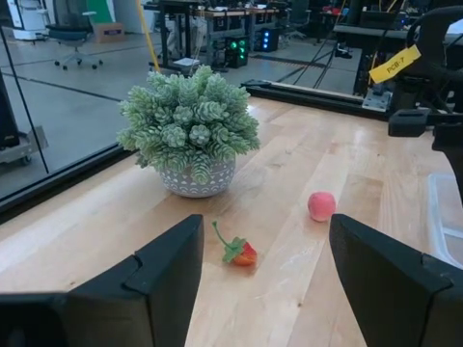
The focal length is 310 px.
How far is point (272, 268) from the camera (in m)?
0.283
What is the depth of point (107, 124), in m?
2.531
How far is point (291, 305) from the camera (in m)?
0.249
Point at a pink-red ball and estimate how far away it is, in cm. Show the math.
Pixel: (321, 201)
Edges: (322, 192), (322, 221)
Span in pixels = 221 - 192 = 29 px
Physical span ≈ 3.2 cm
Depth = focal length × physical span / span in pixels = 310 × 3.2 / 29 = 34.2 cm
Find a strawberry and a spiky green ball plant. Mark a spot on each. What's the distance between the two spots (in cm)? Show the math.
Strawberry: pixel (240, 254), depth ≈ 27.7 cm
Spiky green ball plant: pixel (191, 129), depth ≈ 30.3 cm
Gap across the image ≈ 12.4 cm
Depth gap = 30.3 - 27.7 = 2.6 cm
Total distance = √(gap across the image² + depth gap²) = √(12.4² + 2.6²) = 12.7 cm
